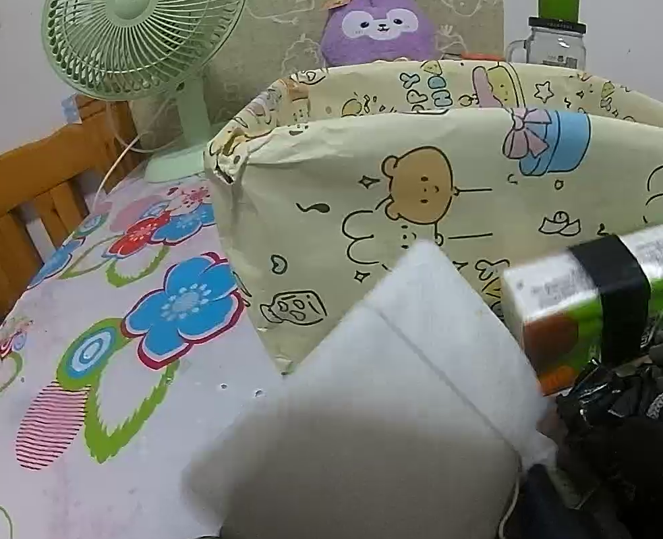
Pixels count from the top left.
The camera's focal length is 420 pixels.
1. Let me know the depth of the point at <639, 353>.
11.4 centimetres
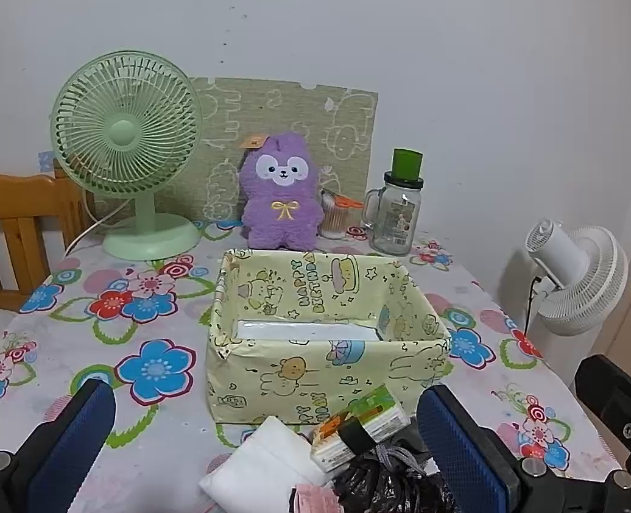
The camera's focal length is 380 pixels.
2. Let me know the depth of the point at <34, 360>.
30.9 centimetres
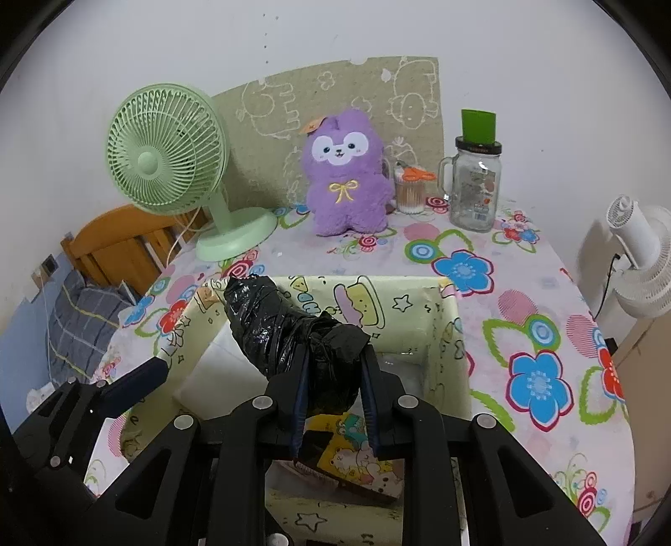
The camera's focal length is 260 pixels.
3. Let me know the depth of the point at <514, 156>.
37.0 centimetres
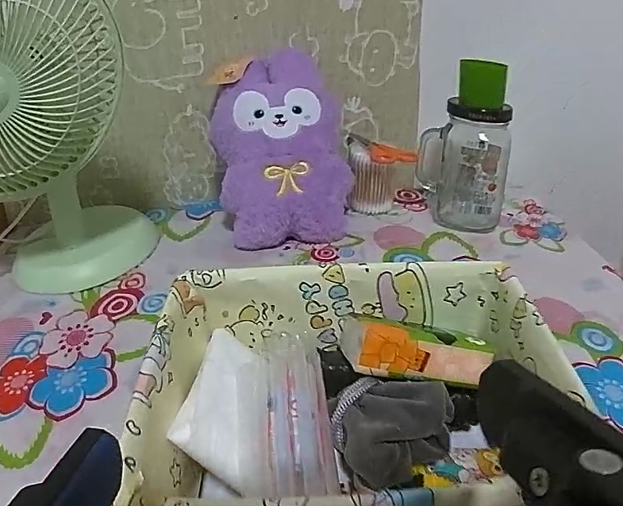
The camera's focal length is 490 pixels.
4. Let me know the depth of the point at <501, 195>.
50.6 centimetres
